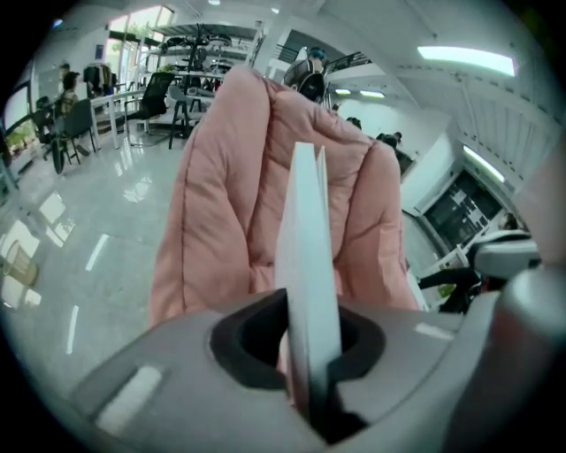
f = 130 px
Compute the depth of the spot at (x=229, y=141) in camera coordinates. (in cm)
21.1 cm
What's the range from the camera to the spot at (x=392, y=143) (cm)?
224.7 cm
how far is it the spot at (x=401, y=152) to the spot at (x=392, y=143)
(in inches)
20.5 in
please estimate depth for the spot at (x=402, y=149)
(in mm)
2421 mm
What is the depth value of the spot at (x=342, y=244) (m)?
0.486 m
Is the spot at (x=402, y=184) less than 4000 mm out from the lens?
yes
